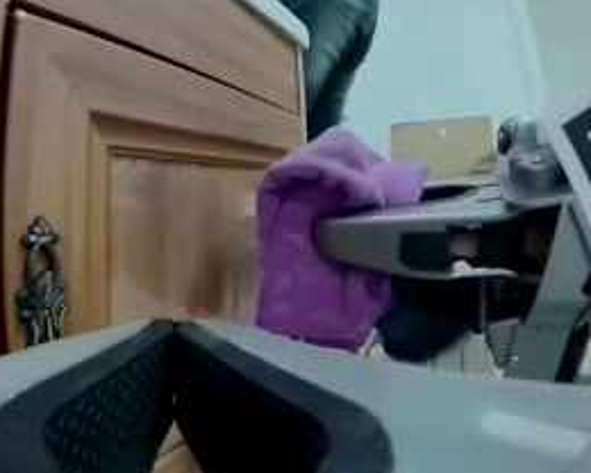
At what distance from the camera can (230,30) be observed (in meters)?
0.210

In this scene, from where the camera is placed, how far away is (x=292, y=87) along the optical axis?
312 mm

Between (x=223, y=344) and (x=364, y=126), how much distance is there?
239.5cm

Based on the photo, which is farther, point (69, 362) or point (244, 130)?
point (244, 130)

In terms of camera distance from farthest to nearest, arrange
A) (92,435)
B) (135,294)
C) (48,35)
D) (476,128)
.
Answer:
1. (476,128)
2. (135,294)
3. (48,35)
4. (92,435)

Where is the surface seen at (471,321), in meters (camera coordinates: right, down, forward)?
(0.097, 0.048, 0.197)

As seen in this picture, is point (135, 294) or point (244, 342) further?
point (135, 294)

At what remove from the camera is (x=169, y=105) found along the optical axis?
158 millimetres

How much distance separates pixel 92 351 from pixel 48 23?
11.9 centimetres

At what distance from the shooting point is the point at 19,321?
0.096 metres

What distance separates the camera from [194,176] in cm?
19.1

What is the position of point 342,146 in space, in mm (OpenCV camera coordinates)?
(28, -50, 198)

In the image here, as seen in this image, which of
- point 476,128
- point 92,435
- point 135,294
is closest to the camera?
point 92,435

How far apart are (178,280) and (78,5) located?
0.151m

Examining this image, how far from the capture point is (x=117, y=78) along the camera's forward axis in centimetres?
12.5

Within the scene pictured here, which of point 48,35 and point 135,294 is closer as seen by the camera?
point 48,35

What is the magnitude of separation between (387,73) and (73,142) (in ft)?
8.085

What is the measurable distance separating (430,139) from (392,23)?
2.739 ft

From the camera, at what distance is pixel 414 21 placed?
2.114 meters

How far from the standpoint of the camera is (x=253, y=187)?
258 millimetres

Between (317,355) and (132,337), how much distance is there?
0.052 meters

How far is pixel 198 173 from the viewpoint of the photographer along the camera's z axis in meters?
0.195

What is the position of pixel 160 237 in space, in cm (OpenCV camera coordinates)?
(-6.9, 0.2, 17.0)
